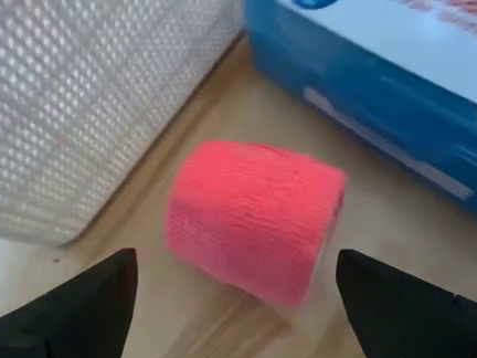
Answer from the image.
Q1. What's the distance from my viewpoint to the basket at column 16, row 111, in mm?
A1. 107 mm

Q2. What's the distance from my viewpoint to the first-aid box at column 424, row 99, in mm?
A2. 114 mm

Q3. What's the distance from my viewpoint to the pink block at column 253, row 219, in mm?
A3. 107 mm

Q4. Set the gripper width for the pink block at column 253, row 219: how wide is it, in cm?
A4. 5.1 cm

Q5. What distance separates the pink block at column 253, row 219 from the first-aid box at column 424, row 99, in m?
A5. 0.068 m

